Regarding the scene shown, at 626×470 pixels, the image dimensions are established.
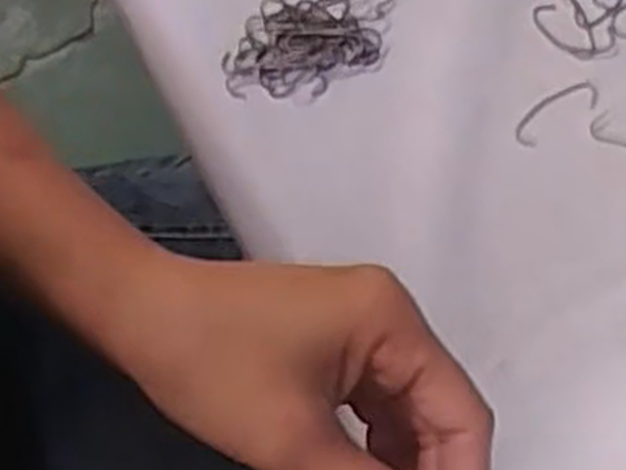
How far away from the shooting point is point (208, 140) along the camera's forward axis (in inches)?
17.89

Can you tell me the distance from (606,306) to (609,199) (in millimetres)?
44

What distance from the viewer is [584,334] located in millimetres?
426

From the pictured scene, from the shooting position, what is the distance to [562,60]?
45.2cm

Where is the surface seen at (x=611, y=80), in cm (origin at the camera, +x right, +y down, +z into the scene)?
(12.8, -6.6, 44.7)

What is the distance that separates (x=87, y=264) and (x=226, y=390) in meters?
0.055

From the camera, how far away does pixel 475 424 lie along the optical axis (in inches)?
11.78

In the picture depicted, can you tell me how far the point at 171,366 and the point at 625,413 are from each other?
0.209 metres

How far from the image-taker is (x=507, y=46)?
1.486 feet

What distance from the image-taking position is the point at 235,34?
453 mm

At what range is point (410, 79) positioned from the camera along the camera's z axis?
0.449 m

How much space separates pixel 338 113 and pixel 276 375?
18.7 centimetres

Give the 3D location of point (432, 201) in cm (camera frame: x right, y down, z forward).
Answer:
(5.0, -1.4, 43.8)

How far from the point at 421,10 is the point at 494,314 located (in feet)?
0.443

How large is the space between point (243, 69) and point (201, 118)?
0.028m

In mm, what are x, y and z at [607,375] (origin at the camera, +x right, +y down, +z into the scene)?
(117, 56, 423)

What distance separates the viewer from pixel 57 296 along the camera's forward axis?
0.306 m

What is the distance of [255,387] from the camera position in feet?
0.932
